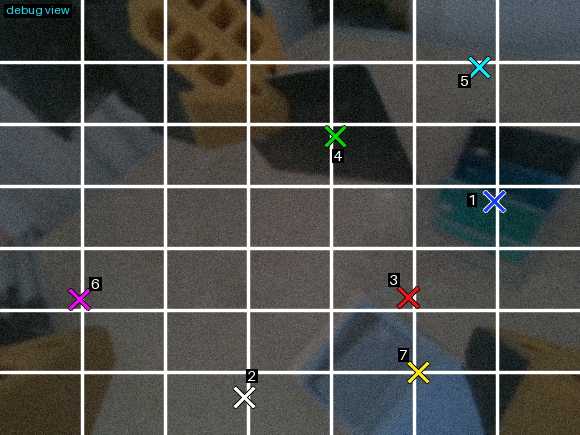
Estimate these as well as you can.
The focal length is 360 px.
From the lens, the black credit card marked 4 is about 13.1cm away.
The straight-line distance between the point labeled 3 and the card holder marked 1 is 11.5cm.
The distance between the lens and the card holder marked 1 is 30.9cm.
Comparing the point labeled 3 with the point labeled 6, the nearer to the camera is the point labeled 3.
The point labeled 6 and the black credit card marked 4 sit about 49.9cm from each other.
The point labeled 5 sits 51.4cm from the camera.
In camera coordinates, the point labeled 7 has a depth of 28.8cm.
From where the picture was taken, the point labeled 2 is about 32.8cm away.
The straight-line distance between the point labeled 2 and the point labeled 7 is 15.8cm.
